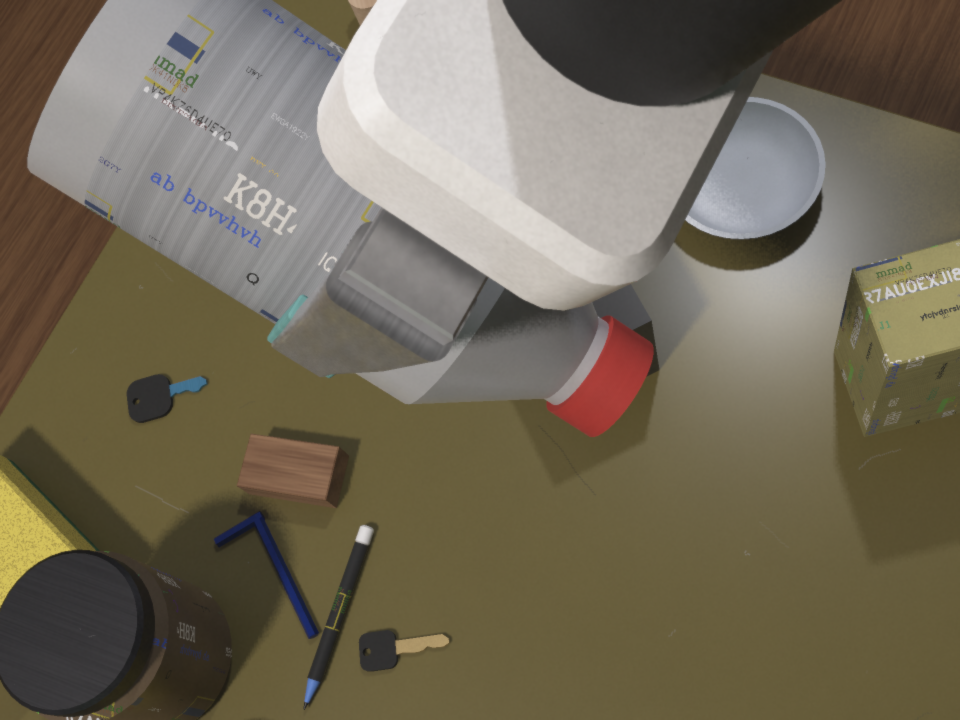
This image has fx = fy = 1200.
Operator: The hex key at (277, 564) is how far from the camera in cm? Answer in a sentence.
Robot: Relative to the camera, the hex key at (277, 564) sits at a depth of 60.3 centimetres.
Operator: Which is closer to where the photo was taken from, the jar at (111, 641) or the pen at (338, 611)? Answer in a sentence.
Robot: Of the jar at (111, 641) and the pen at (338, 611), the lower depth value goes to the jar.
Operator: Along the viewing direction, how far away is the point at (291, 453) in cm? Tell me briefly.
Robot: The depth of the point at (291, 453) is 60.9 centimetres.
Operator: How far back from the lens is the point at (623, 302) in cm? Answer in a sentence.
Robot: From the lens, the point at (623, 302) is about 55.0 centimetres away.
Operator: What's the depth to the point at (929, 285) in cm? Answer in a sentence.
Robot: From where the picture was taken, the point at (929, 285) is about 49.1 centimetres away.
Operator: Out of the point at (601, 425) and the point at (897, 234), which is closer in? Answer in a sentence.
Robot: Of the point at (897, 234) and the point at (601, 425), the one nearer the lens is the point at (601, 425).
